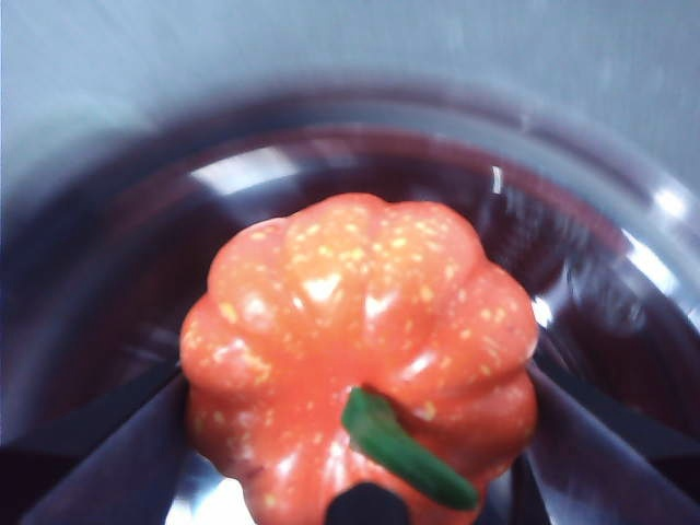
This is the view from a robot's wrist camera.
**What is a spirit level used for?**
A spirit level is used to check whether a surface is perfectly horizontal or vertical.

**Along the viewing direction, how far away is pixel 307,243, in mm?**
98 millimetres

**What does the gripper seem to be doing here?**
It seems to be picking up a toy pumpkin from a dark dish or putting it down there.

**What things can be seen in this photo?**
A toy pumpkin, a dark shiny dish, gripper fingers and a grey surface.

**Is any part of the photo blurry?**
Yes, the background is blurry.

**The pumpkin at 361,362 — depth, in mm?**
92 millimetres

